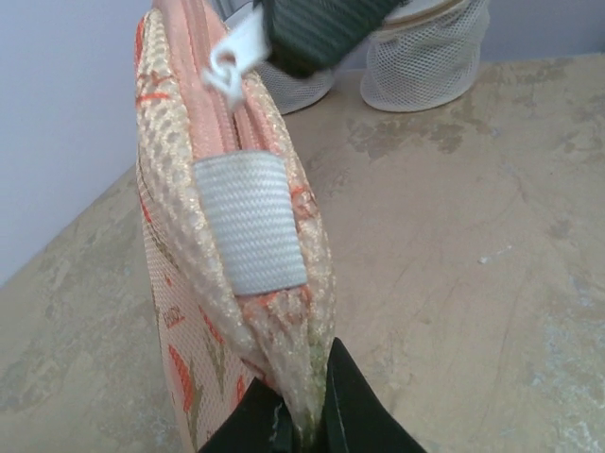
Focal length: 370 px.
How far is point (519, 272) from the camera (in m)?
0.300
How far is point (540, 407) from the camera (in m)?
0.233
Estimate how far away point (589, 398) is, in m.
0.229
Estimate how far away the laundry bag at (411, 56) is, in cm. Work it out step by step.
Real size ≈ 15.0 cm
Endpoints: (367, 56), (479, 56)
Size in the image = 479 - 367 = 112 px
Distance from the camera = focal length · real size / size in the image = 370 · 15.0 / 112 = 49.6 cm
